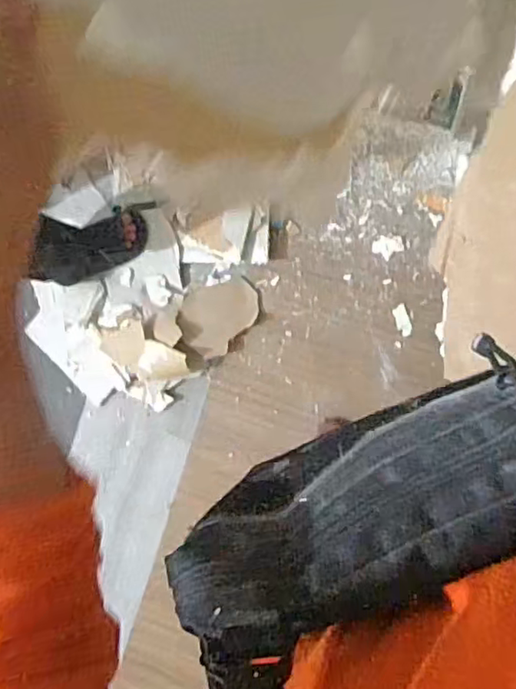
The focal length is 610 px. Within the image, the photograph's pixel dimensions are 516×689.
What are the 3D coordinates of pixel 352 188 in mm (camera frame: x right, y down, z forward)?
(223, -369, 1431)

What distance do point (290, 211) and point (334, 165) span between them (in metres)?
0.148

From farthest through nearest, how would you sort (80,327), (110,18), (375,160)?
1. (80,327)
2. (375,160)
3. (110,18)

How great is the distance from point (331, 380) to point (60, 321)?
69.1cm

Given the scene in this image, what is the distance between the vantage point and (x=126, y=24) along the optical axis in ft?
3.043

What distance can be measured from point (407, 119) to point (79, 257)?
33.14 inches

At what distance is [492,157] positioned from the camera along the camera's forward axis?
2.203ft

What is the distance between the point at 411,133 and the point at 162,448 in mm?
968

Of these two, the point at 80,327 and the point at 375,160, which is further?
the point at 80,327

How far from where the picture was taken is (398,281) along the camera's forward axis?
1.422 metres

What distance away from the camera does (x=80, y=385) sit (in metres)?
1.567

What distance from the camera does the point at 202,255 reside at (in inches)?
59.70

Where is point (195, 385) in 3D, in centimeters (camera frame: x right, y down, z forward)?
(-15.3, 10.1, 151.5)

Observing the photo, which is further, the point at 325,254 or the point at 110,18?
the point at 325,254

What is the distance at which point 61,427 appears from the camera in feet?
5.138

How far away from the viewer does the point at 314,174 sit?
1.434 metres

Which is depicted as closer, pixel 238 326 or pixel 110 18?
pixel 110 18

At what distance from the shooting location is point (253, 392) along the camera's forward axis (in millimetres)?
1516

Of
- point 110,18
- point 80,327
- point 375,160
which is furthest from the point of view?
point 80,327

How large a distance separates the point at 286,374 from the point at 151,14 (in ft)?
2.766

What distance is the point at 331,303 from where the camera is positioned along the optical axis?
147.7cm

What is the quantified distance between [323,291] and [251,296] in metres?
0.176

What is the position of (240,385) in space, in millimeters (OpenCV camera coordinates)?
(-42, 101, 1512)
